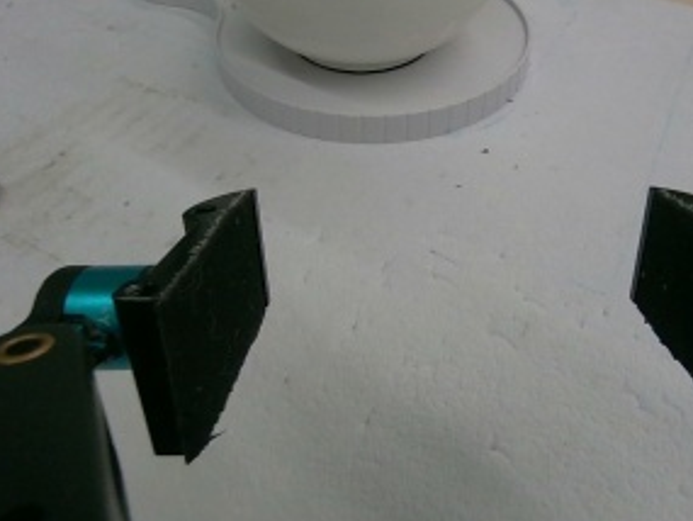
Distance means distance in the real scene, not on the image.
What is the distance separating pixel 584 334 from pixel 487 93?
4.88 inches

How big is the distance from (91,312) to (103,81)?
232 millimetres

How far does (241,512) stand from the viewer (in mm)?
142

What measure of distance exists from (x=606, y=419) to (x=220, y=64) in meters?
0.229

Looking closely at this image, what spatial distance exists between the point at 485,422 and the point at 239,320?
8.5cm

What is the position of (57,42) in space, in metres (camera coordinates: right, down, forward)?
(-0.158, -0.120, 0.306)

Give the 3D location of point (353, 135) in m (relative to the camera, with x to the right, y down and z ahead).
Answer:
(0.004, -0.055, 0.233)

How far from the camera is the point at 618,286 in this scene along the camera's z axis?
0.176 metres

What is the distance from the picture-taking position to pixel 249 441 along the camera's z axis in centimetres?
15.3

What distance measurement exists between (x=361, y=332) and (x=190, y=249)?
0.305 ft

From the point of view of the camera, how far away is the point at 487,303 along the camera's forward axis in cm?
17.6

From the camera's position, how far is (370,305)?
0.590 feet

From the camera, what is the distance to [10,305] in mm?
191

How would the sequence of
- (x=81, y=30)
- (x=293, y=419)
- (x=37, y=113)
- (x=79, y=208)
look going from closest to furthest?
(x=293, y=419)
(x=79, y=208)
(x=37, y=113)
(x=81, y=30)

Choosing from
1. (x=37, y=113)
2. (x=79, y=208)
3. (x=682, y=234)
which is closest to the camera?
(x=682, y=234)

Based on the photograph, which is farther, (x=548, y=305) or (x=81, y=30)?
(x=81, y=30)

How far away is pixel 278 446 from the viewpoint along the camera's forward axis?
0.152 meters

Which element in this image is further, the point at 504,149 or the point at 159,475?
the point at 504,149

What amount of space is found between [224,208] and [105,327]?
3.0 cm

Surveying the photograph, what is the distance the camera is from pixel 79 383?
0.213ft

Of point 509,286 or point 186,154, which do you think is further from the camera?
point 186,154

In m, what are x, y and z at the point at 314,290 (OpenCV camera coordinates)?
(-0.010, 0.010, 0.185)

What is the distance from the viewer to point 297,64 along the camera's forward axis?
0.253 metres
